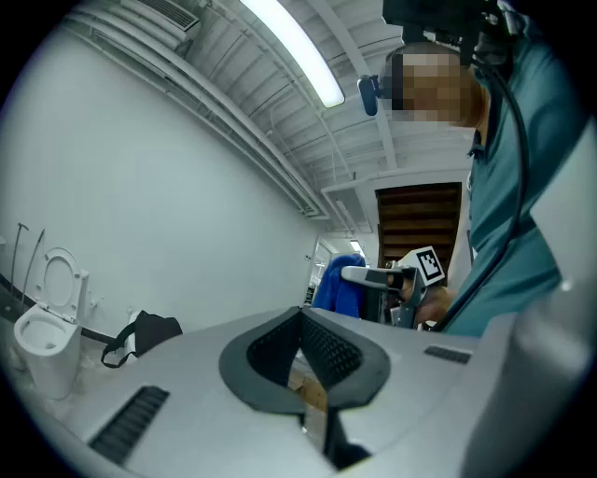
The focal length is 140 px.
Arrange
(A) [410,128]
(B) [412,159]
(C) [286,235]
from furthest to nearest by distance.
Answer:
(C) [286,235], (B) [412,159], (A) [410,128]

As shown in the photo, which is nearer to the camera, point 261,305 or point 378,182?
point 378,182

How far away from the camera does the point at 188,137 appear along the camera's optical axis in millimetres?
1103

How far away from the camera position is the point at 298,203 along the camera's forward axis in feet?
7.668

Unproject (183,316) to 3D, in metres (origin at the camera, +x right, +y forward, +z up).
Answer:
(-1.196, 1.109, -0.813)

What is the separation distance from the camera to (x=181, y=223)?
1.154m

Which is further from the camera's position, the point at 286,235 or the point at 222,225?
the point at 286,235

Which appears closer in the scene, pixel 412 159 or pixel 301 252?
pixel 412 159

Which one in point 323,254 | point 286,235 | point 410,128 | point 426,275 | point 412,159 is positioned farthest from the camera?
point 323,254

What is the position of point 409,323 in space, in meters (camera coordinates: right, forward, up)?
(0.179, 0.172, -0.137)

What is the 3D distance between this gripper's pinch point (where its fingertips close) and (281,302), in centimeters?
235.4

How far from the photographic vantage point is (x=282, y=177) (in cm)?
205.7

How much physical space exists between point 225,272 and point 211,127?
1.756 m

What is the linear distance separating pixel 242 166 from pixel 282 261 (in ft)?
4.969

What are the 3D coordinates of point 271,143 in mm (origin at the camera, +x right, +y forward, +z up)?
(-298, 1380, 1061)

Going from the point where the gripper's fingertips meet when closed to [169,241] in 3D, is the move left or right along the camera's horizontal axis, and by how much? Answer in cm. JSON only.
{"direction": "left", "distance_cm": 123.8}

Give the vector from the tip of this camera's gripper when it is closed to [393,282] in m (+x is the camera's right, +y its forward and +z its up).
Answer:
(0.134, 0.075, -0.013)

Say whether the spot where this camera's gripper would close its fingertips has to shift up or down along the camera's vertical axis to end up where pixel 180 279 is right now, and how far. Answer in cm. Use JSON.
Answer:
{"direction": "down", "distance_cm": 35.4}

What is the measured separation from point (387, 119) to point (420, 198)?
4.203 ft

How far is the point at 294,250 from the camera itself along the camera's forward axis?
2471mm

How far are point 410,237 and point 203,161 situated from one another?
10.199 feet

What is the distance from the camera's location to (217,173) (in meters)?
1.414

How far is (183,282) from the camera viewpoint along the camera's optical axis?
115.1 cm

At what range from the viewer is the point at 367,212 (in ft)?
7.371

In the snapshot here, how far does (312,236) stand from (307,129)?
194.8 centimetres

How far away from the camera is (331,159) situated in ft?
5.786

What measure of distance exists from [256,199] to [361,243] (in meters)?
2.885
